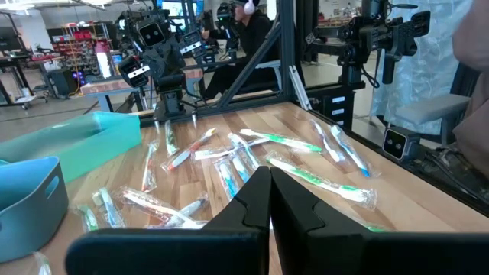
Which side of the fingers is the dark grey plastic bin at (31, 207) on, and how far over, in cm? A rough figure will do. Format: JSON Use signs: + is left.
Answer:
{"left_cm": 28}
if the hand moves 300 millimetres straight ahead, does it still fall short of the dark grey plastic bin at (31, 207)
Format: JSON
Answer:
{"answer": false}
